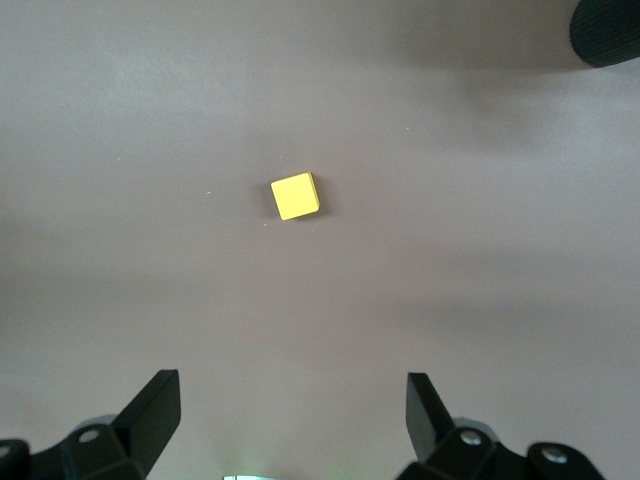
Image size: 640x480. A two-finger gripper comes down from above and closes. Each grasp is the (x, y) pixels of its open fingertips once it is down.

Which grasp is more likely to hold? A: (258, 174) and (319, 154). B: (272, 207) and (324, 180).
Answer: B

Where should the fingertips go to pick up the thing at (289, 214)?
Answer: [[272, 201], [322, 186]]

